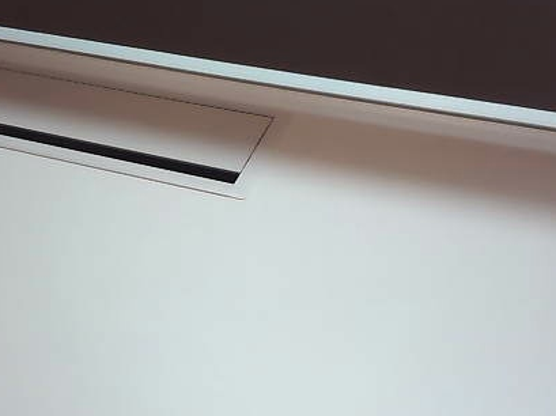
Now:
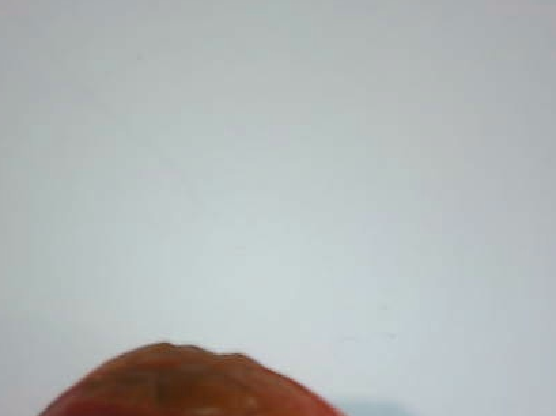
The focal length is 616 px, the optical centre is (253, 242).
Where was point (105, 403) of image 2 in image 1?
out of view
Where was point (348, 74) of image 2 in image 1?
[303, 300]
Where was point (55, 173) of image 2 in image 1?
[142, 357]
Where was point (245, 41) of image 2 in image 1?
[246, 280]
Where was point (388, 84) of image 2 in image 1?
[324, 307]
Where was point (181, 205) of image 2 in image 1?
[210, 376]
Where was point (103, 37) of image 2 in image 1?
[167, 277]
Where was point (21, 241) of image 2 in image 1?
[125, 395]
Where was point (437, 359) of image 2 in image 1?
out of view
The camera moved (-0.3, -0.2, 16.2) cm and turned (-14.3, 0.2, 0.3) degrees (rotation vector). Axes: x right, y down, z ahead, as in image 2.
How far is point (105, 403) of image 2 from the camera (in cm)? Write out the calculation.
Match in image 1: out of view, so can't triangulate
Estimated depth ≈ 8.0 cm
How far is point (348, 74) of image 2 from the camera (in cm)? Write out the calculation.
Match in image 1: (303, 300)
Lens distortion: small
With the camera's turn undone = (303, 300) rotated by (14.3, -0.2, -0.3) degrees = (301, 145)
Shift in y = 145 - 74 = 71 px
Pixels from centre = 145 - 242 = -97 px
Depth = (focal length · move down - pixels from centre · move ahead) / shift = (616 · (-0.2) - (-97) · 16.2) / 71 = (-123.2 - (-1571.4)) / 71 = 1448.2 / 71 = 20.4 cm
